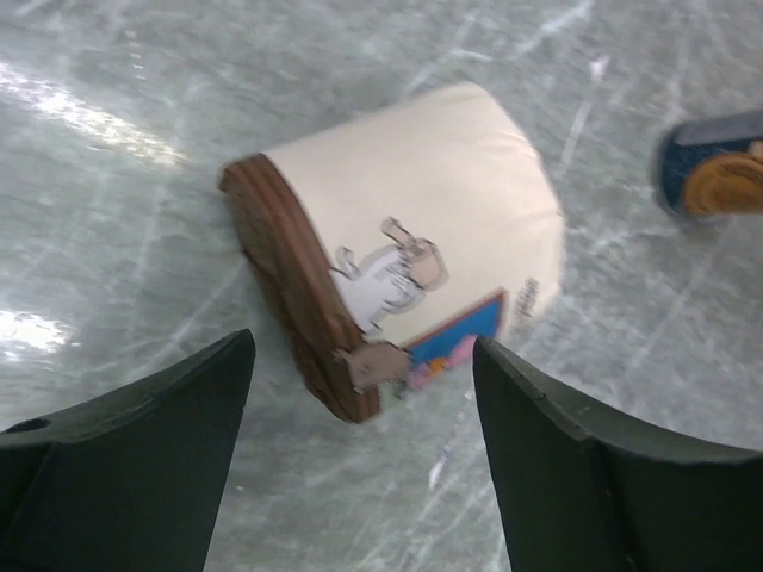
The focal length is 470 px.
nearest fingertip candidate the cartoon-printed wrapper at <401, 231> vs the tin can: The cartoon-printed wrapper.
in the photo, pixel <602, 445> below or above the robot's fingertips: Below.
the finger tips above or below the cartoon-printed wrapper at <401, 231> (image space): Below.
